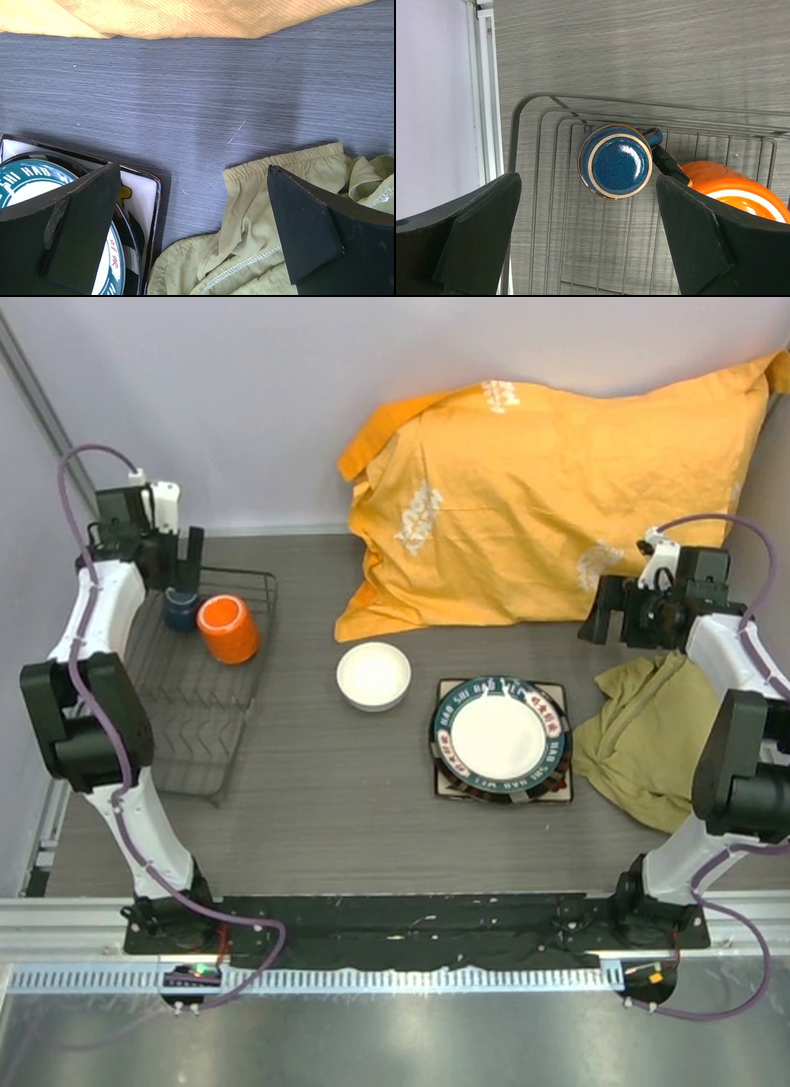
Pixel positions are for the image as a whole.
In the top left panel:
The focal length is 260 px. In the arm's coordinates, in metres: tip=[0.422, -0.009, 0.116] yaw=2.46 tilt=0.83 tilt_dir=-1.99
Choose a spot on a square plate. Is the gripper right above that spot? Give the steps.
Square plate: pixel (141, 202)
Spot straight below the gripper: (221, 150)
Error right in the picture ≈ -0.079 m
Error up in the picture ≈ -0.055 m
Picture right, in the arm's axes = (cos(yaw), sin(yaw)) = (cos(2.46), sin(2.46)) = (-0.777, 0.630)
Picture up, in the arm's axes = (-sin(yaw), cos(yaw)) = (-0.630, -0.777)
Move = error right × picture right + error up × picture up = -0.079 × (-0.777, 0.630) + (-0.055) × (-0.630, -0.777) = (0.096, -0.007) m
Goal = tip + move = (0.422, -0.009) + (0.096, -0.007) = (0.518, -0.016) m
Distance to move = √(0.096² + (-0.007)²) = 0.096 m
Lined up (within 0.02 m)? 0.096 ≥ 0.02, so no
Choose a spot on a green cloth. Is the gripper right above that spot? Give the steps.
Green cloth: pixel (267, 231)
Spot straight below the gripper: (221, 150)
Error right in the picture ≈ 0.043 m
Error up in the picture ≈ -0.055 m
Picture right, in the arm's axes = (cos(yaw), sin(yaw)) = (cos(2.46), sin(2.46)) = (-0.777, 0.630)
Picture up, in the arm's axes = (-sin(yaw), cos(yaw)) = (-0.630, -0.777)
Move = error right × picture right + error up × picture up = 0.043 × (-0.777, 0.630) + (-0.055) × (-0.630, -0.777) = (0.001, 0.070) m
Goal = tip + move = (0.422, -0.009) + (0.001, 0.070) = (0.423, 0.061) m
Distance to move = √(0.001² + 0.070²) = 0.070 m
Lined up (within 0.02 m)? 0.070 ≥ 0.02, so no
